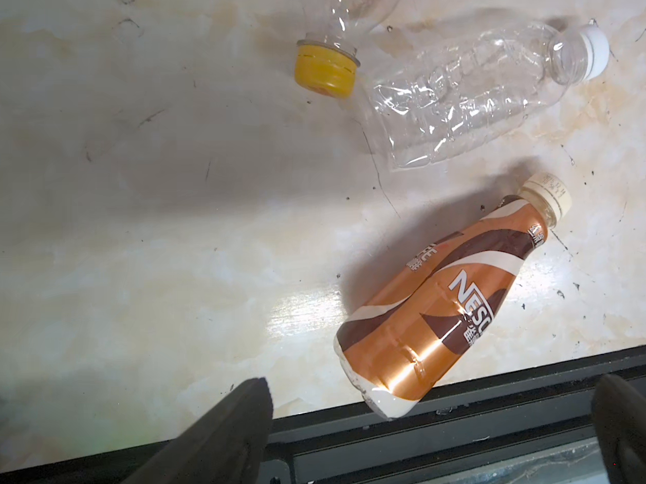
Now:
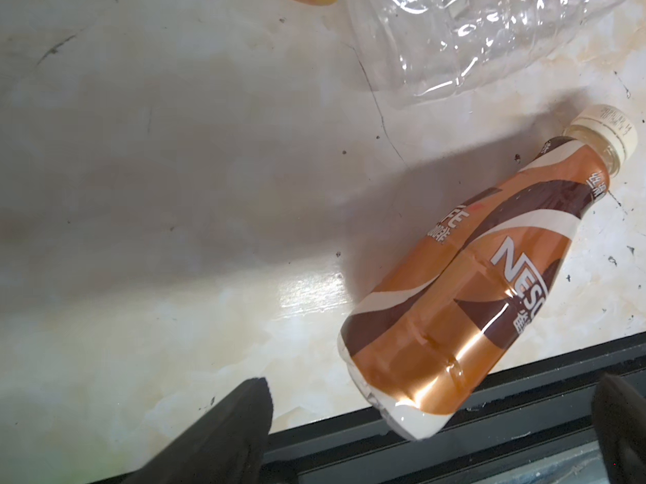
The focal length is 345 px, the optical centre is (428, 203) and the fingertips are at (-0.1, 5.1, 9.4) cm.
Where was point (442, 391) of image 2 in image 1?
[408, 382]
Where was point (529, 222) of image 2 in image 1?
[479, 260]
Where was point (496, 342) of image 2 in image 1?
[451, 349]
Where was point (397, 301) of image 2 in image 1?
[379, 312]
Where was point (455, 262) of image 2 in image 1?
[423, 286]
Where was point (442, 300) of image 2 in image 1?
[411, 314]
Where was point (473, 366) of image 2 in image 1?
[433, 366]
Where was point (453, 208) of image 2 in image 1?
[427, 245]
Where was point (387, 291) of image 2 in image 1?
[373, 305]
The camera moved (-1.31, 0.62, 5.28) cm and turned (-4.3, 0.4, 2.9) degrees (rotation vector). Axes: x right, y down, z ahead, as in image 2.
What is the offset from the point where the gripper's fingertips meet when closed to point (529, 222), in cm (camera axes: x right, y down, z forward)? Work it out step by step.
Match in image 1: (479, 260)
Lens distortion: small
With the camera's turn undone = (479, 260) rotated by (4.3, -0.4, -2.9) degrees = (478, 231)
Parallax in x = 478 - 529 = -51 px
Pixels from centre = 478 - 428 = 50 px
Depth = (focal length × move right - pixels from centre × move ahead) / parallax = (345 × (-1.31) - 50 × 5.28) / (-51) = (-451.95 - 264) / (-51) = -715.95 / (-51) = 14.0 cm
Right of the camera = (x - centre x) × depth / focal length = (529 - 428) × 14.0 / 345 = 4.1 cm
Down from the camera = (y - centre y) × depth / focal length = (222 - 203) × 14.0 / 345 = 0.8 cm
From the fingertips = (right, down, depth) - fingertips = (4.1, 0.8, 14.0) - (-0.1, 5.1, 9.4) = (4.2, -4.3, 4.6) cm
Between the fingers? no
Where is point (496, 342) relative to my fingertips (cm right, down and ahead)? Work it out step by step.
Match in image 1: (451, 349)
Lens distortion: small
With the camera's turn undone = (451, 349) rotated by (4.3, -0.4, -2.9) degrees = (454, 318)
Parallax in x = 454 - 496 = -42 px
Pixels from centre = 454 - 428 = 26 px
Depth = (focal length × move right - pixels from centre × move ahead) / parallax = (345 × (-1.31) - 26 × 5.28) / (-42) = (-451.95 - 137.28) / (-42) = -589.23 / (-42) = 14.0 cm
Right of the camera ≈ 2.7 cm
Down from the camera ≈ 5.3 cm
From the fingertips = (right, down, depth) - fingertips = (2.7, 5.3, 14.0) - (-0.1, 5.1, 9.4) = (2.8, 0.2, 4.6) cm
Between the fingers? no
